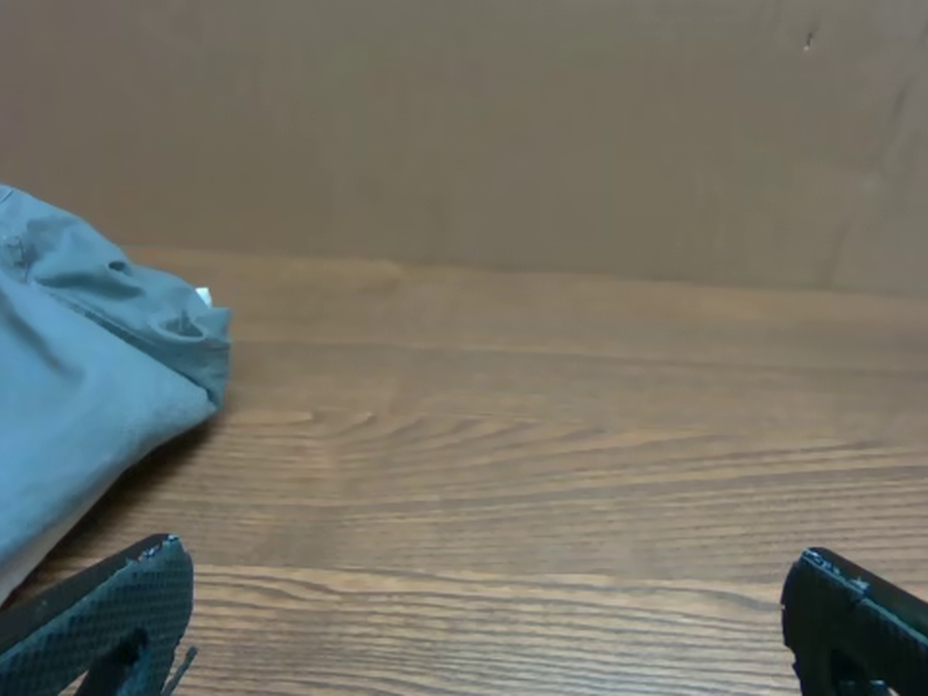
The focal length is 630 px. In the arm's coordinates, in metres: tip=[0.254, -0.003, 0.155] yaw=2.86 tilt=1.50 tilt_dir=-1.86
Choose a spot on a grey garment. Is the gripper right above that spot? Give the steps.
Grey garment: pixel (51, 348)
Where the gripper would land: below the image
Gap right in the image ≈ -0.199 m
Gap up in the image ≈ 0.187 m
Image right, in the arm's axes = (cos(yaw), sin(yaw)) = (cos(2.86), sin(2.86)) = (-0.961, 0.278)
Image up, in the arm's axes = (-sin(yaw), cos(yaw)) = (-0.278, -0.961)
Move = gap right × image right + gap up × image up = -0.199 × (-0.961, 0.278) + 0.187 × (-0.278, -0.961) = (0.139, -0.235) m
Goal = tip + move = (0.254, -0.003) + (0.139, -0.235) = (0.393, -0.238) m
Length of the move = √(0.139² + (-0.235)²) = 0.273 m
Lined up (within 0.02 m)? 0.273 ≥ 0.02, so no
